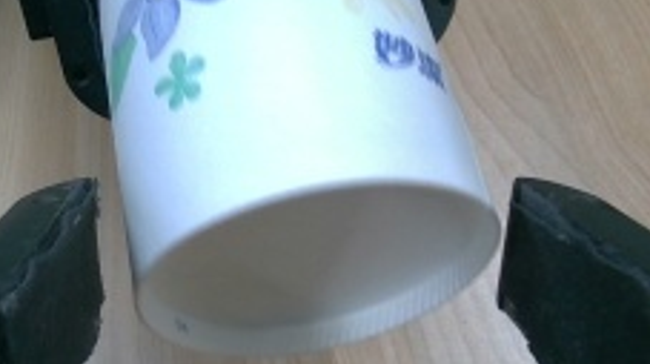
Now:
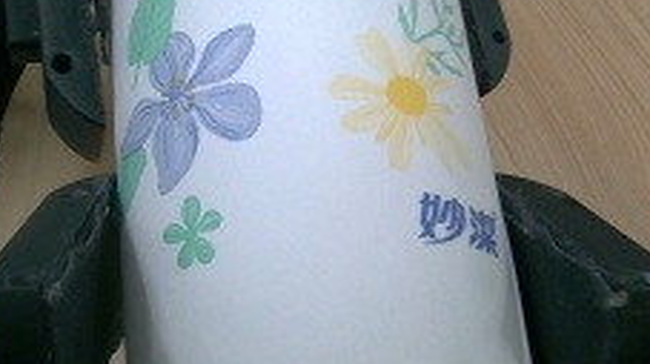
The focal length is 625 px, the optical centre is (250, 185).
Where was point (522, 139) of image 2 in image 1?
[522, 47]
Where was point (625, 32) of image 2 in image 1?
out of view
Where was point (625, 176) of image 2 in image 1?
[636, 88]
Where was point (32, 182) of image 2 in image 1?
out of view
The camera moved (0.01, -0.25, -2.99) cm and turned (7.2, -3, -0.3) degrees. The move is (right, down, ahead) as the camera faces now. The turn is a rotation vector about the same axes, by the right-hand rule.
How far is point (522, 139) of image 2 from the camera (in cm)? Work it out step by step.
Same point in image 1: (522, 47)
Lens distortion: small
With the camera's turn undone = (522, 47) rotated by (-7.2, 3, 0.3) degrees = (557, 127)
Disparity in x = 557 - 522 = 35 px
Pixels from centre = 557 - 250 = 307 px
Depth = (focal length · move right - pixels from centre · move ahead) / disparity = (625 · 0.01 - 307 · (-2.99)) / 35 = (6.25 - (-917.93)) / 35 = 924.18 / 35 = 26.4 cm
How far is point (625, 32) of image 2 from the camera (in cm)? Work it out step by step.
Same point in image 1: out of view, so can't triangulate
Depth ≈ 29.5 cm
